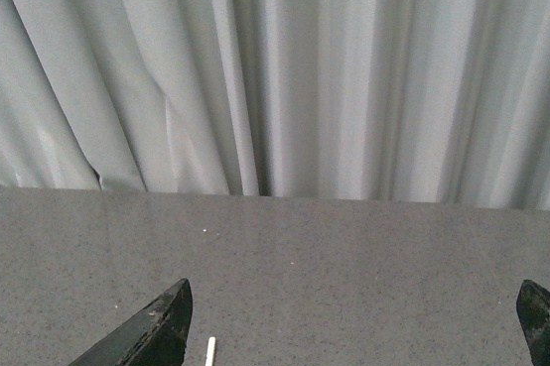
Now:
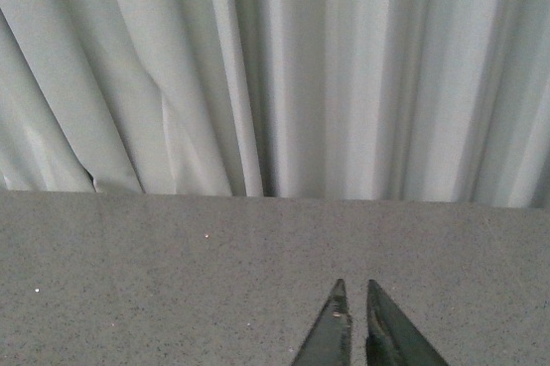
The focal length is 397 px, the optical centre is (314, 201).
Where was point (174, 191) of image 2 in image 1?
[175, 190]
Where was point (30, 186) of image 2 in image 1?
[40, 184]
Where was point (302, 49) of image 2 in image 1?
[296, 57]
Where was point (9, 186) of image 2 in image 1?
[20, 184]
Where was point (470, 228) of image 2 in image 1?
[451, 226]
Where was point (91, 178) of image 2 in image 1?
[98, 176]
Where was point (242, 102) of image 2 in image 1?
[240, 106]
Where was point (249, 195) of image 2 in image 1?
[246, 194]
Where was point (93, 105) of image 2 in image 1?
[101, 107]
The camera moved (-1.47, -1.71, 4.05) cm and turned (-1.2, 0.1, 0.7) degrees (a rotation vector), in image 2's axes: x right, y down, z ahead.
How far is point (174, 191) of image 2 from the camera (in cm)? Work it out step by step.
Match in image 1: (175, 190)
Lens distortion: small
With the camera's turn undone = (175, 190) rotated by (1.2, -0.1, -0.7) degrees = (174, 183)
Disparity in y = 183 - 191 = -8 px, too small to triangulate
Estimated depth ≈ 70.6 cm
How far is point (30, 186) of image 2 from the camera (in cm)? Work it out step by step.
Match in image 1: (40, 184)
Lens distortion: small
With the camera's turn undone = (40, 184) rotated by (1.2, -0.1, -0.7) degrees = (38, 179)
Disparity in x = 38 - 30 = 8 px, too small to triangulate
Estimated depth ≈ 72.3 cm
